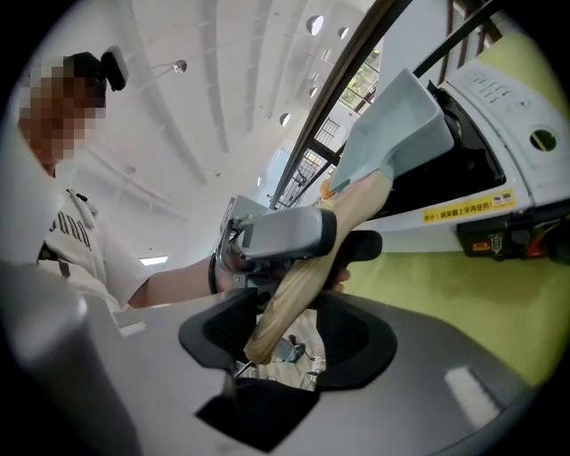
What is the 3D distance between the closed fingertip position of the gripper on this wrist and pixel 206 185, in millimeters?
5448

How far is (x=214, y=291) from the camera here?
0.664ft

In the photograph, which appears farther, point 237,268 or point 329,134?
point 329,134

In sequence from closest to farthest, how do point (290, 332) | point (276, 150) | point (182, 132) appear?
1. point (290, 332)
2. point (182, 132)
3. point (276, 150)

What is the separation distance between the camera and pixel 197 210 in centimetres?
441.4

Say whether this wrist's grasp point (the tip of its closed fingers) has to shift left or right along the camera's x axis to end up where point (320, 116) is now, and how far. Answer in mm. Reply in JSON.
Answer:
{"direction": "right", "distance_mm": 162}

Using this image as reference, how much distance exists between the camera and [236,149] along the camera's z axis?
4.819m

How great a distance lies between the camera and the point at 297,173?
6178mm

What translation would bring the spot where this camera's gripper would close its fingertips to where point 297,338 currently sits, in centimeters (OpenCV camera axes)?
(13.8, 138.7, 130.6)

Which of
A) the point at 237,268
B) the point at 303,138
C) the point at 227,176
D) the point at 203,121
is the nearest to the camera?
the point at 237,268

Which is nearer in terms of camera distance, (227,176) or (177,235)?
(177,235)

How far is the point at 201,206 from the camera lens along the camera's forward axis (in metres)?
4.479

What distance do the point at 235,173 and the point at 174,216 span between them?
2840 millimetres

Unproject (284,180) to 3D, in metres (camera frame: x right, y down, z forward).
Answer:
(-0.020, -0.409, 1.171)

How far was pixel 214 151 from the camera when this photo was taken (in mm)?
4097

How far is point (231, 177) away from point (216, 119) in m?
2.230

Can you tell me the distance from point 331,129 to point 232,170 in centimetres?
543.3

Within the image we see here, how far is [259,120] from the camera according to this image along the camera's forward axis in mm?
5059

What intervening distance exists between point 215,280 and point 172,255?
5386 millimetres

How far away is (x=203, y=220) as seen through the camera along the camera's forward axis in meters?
4.600

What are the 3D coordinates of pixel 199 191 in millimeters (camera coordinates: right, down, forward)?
(-3197, -1284, 4376)

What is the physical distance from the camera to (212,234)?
16.074ft

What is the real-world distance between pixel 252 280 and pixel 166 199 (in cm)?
398.5

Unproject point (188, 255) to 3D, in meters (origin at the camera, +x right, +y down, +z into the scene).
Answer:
(-3.702, 1.106, 4.347)

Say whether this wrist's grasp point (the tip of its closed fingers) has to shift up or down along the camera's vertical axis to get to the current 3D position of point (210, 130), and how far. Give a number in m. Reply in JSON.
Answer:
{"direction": "up", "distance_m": 2.970}

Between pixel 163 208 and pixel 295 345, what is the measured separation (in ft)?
13.796

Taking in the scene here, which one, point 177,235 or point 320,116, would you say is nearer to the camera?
point 320,116
